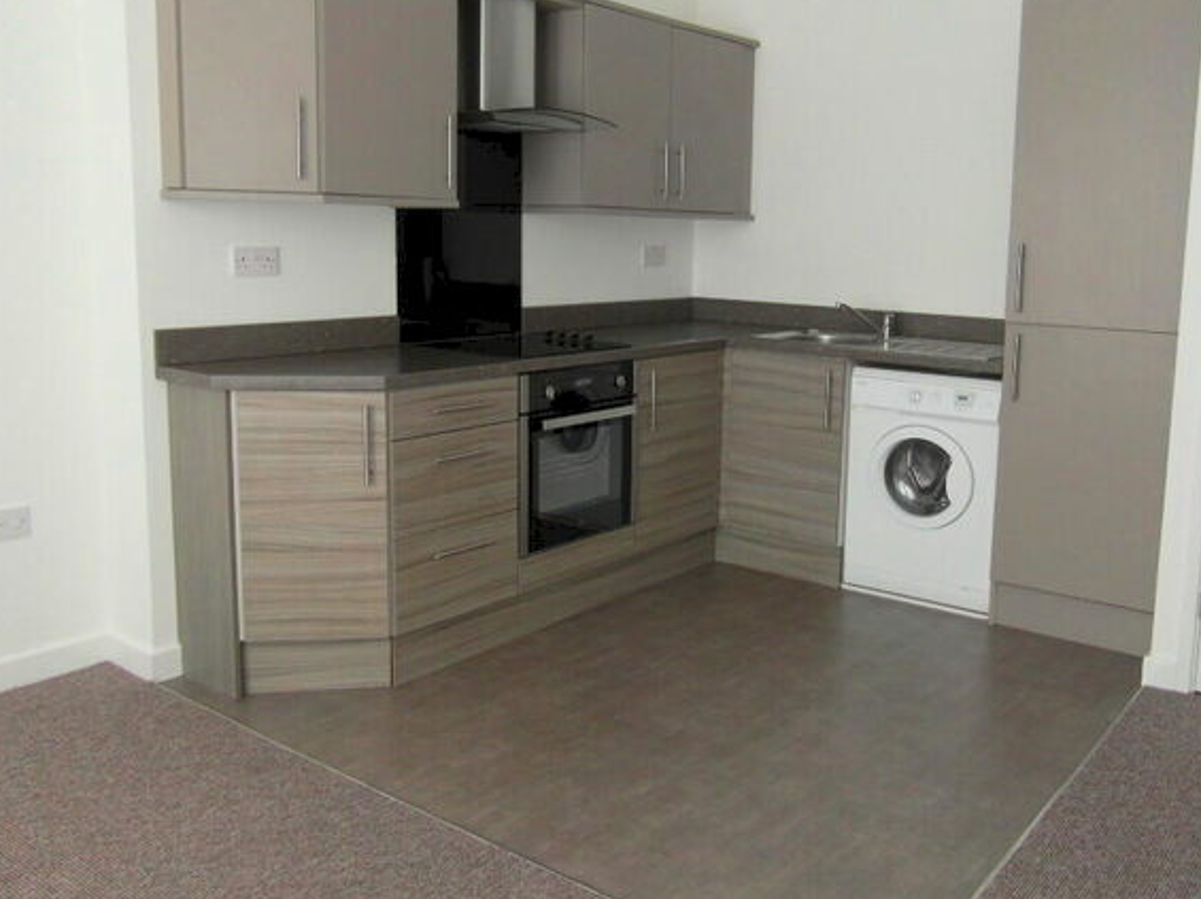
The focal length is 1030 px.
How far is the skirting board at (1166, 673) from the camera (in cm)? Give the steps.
Endpoints: (1142, 668), (1191, 676)
Physical size: about 15.2 cm
Apparent size = sqrt((1191 - 1142)^2 + (676 - 668)^2) = 50 px
Depth = focal length * physical size / apparent size = 1030 * 15.2 / 50 = 313.1 cm
